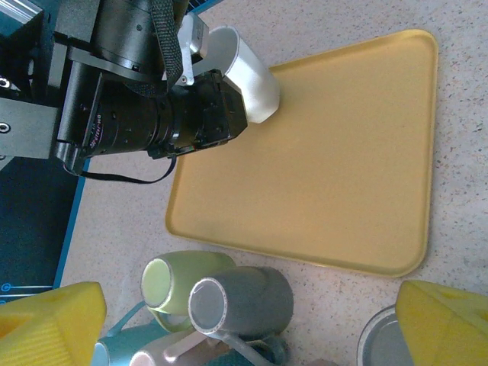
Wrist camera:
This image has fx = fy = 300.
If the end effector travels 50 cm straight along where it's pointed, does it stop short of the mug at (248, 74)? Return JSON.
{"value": false}
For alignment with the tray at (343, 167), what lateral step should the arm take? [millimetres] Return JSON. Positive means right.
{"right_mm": 110}
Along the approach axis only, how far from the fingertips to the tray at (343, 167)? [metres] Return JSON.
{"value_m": 0.249}
